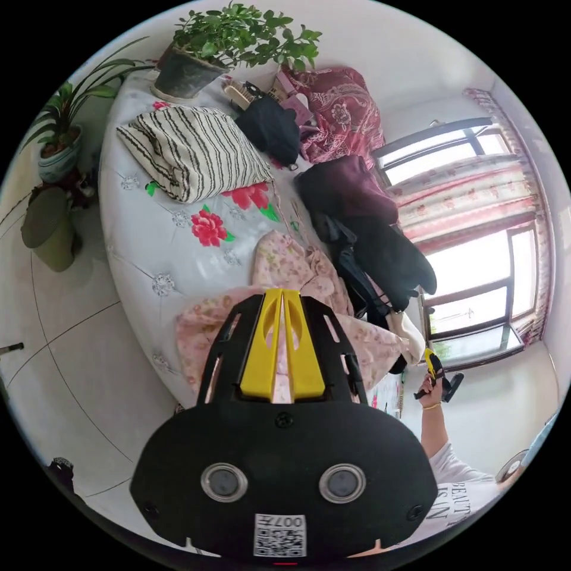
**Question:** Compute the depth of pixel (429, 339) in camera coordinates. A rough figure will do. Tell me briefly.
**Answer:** Pixel (429, 339) appears at a camera distance of 1909 mm.

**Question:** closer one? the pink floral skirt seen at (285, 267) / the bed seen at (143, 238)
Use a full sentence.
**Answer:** Checking the pink floral skirt seen at (285, 267) against the bed seen at (143, 238), the one with less depth is the bed.

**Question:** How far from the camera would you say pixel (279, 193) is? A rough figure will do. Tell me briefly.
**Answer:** The range from the camera to pixel (279, 193) is 535 mm.

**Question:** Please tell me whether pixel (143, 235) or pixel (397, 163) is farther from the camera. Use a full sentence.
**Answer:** When pixel (143, 235) and pixel (397, 163) are compared by camera distance, the farther is pixel (397, 163).

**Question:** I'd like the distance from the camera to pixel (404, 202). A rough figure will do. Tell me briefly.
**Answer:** The camera is separated from pixel (404, 202) by 1356 mm.

